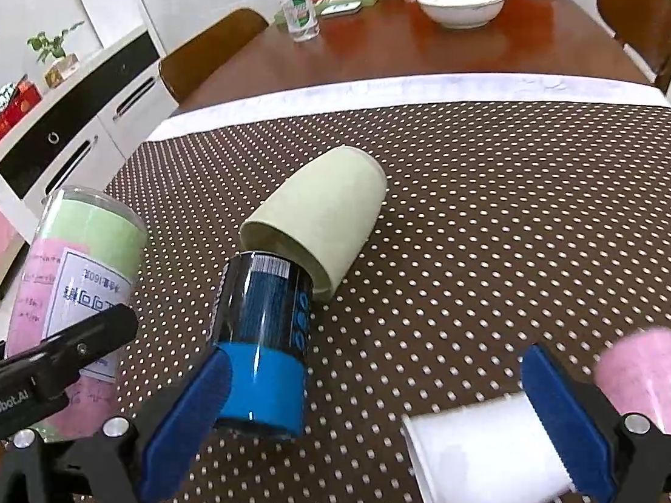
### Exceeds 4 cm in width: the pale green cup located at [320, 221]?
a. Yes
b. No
a

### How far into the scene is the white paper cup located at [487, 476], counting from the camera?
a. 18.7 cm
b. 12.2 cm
b

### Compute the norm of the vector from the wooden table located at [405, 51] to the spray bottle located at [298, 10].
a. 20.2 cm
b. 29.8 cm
b

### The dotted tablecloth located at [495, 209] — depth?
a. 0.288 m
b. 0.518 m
a

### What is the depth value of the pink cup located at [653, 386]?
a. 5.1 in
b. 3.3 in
a

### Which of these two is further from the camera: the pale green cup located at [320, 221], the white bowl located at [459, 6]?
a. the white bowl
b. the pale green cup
a

